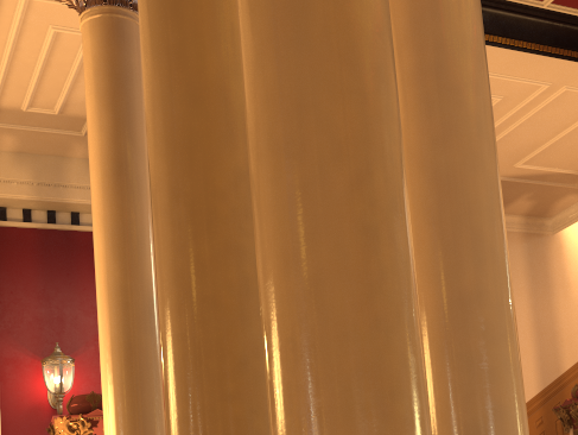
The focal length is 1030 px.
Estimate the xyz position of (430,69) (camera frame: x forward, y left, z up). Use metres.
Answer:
(3.54, -0.46, 0.49)

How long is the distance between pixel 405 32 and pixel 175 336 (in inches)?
52.7

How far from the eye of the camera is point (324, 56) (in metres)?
2.35

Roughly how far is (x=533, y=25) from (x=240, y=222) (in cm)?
616

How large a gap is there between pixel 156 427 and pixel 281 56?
4.03m

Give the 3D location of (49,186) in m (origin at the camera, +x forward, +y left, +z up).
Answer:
(11.13, 2.32, 0.25)

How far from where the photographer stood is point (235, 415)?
2862 mm

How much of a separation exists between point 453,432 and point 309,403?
1.17m

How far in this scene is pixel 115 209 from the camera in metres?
6.40

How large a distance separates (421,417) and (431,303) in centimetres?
118

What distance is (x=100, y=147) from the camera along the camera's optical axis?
6542 mm

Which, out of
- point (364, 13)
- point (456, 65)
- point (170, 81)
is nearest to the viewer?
point (364, 13)

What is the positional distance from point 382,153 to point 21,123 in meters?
8.61

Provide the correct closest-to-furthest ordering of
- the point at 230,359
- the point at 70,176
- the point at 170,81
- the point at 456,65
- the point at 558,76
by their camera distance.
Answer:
the point at 230,359, the point at 170,81, the point at 456,65, the point at 558,76, the point at 70,176

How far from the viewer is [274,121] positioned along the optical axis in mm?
2343

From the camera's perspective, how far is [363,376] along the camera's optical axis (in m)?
2.12

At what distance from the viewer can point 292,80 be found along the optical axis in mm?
2344

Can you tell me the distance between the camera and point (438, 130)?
11.4 ft

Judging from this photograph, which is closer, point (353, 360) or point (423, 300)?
point (353, 360)

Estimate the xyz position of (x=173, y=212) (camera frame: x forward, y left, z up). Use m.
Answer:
(3.08, 0.32, 0.01)

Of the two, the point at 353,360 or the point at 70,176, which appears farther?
the point at 70,176

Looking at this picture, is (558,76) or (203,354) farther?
(558,76)

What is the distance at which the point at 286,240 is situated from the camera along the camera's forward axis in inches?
88.6
